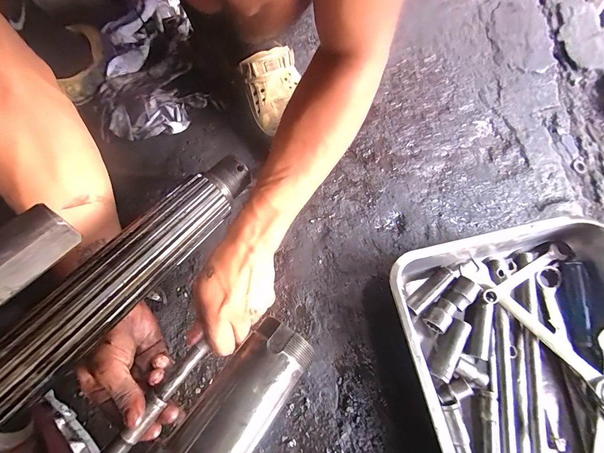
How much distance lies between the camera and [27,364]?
0.22 meters

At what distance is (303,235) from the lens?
449mm

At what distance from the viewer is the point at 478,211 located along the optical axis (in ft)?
1.49

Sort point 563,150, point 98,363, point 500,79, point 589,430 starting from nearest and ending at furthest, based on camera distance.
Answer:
point 98,363, point 589,430, point 563,150, point 500,79

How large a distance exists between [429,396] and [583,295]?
0.799 ft

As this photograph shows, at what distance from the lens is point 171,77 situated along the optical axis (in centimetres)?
55.9

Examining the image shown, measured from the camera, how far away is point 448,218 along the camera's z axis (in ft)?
1.48

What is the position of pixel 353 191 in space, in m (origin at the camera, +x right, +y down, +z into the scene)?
(0.083, -0.056, 0.476)

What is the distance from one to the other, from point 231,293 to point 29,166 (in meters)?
0.22

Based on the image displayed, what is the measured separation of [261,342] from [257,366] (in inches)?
0.61

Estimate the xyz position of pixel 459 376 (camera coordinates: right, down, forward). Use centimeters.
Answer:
(19.6, 18.6, 36.4)

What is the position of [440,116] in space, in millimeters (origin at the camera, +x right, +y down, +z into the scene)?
(243, -194, 514)

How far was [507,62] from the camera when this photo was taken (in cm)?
53.3

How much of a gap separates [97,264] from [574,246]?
554 mm

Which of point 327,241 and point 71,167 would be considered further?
point 327,241

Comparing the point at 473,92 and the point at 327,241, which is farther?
the point at 473,92

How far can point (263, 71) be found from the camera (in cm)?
44.9

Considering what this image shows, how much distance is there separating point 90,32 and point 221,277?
0.52 meters

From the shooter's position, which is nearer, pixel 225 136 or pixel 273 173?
pixel 273 173

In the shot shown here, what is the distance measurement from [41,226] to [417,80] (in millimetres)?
598

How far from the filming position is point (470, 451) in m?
0.34

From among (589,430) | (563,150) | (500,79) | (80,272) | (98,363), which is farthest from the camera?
(500,79)

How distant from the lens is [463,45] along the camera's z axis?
559 mm
